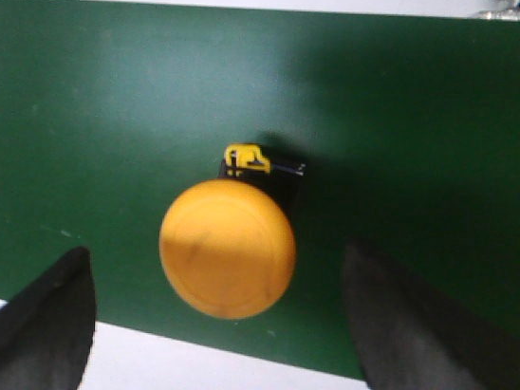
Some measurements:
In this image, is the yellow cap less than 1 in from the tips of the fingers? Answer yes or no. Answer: yes
